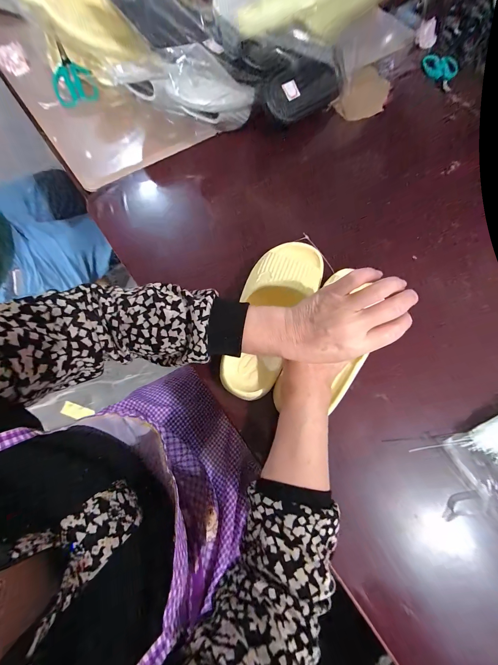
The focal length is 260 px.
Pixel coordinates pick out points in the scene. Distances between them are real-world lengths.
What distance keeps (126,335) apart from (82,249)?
24.64 inches

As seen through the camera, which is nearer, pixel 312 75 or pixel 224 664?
pixel 224 664

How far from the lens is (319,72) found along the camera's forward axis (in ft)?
1.705

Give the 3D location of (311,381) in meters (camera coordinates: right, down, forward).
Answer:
(0.071, 0.056, 0.293)

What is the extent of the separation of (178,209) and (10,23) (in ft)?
2.260

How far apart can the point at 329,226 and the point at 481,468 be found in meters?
0.590

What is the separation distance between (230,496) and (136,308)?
1.239 feet

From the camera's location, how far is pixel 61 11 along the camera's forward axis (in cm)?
45.0

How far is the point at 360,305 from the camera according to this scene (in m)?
0.242

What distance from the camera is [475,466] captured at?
332mm

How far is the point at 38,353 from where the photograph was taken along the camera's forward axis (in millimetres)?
219

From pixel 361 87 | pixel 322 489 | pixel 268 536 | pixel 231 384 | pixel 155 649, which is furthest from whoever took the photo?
pixel 361 87

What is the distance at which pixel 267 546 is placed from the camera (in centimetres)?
24.1

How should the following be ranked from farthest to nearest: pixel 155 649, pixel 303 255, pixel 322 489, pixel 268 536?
pixel 303 255, pixel 322 489, pixel 268 536, pixel 155 649

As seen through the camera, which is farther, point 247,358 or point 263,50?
point 263,50

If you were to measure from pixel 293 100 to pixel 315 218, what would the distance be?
0.818 feet

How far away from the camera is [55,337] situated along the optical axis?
0.754ft

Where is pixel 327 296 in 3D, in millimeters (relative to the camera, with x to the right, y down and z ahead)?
(77, -35, 254)

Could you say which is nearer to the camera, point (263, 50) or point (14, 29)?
point (263, 50)

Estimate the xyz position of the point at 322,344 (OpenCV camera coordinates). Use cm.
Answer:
(7.3, 1.2, 25.7)

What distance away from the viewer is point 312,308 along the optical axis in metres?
0.263

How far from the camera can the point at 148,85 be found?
0.447 meters

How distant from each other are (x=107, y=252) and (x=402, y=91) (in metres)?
0.869
